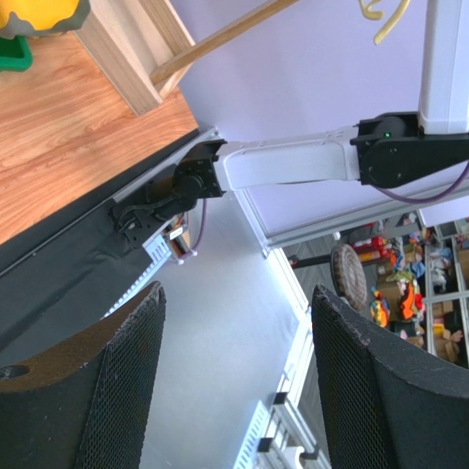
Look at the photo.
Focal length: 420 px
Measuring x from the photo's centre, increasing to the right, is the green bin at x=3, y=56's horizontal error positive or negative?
Negative

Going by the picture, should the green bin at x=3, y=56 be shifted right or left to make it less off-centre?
Right

